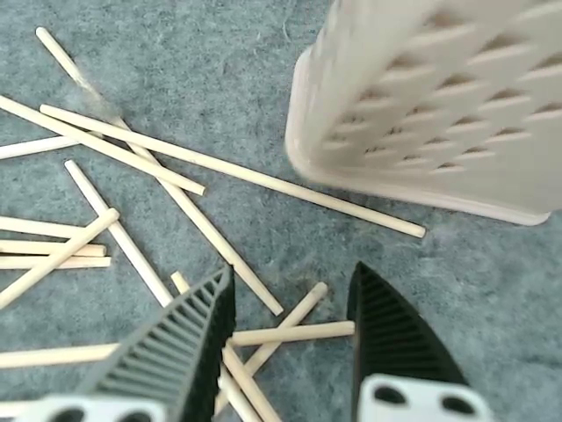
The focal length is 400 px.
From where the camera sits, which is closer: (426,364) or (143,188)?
(426,364)

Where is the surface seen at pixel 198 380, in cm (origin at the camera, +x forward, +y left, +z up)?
(9.2, 1.9, -3.8)

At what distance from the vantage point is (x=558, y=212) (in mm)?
212

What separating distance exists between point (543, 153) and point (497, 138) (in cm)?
2.0

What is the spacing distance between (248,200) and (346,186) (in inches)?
2.00

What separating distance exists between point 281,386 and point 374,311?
0.093 meters

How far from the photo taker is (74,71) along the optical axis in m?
0.217

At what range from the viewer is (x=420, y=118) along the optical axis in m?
0.139

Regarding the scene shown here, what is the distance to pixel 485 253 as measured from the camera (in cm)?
20.3

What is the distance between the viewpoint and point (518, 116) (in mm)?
129

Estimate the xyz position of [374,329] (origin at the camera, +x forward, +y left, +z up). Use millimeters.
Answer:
(99, -24, -29)

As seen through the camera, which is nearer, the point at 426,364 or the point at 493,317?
the point at 426,364

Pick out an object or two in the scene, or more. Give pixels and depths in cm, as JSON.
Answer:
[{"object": "slotted wall", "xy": [439, 113], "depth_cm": 13.4}]

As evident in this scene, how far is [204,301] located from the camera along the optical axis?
4.68 inches

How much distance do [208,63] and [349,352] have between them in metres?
0.172

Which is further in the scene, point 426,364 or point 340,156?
point 340,156

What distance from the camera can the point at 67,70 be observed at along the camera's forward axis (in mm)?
217

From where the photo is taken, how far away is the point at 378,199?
20.8 cm
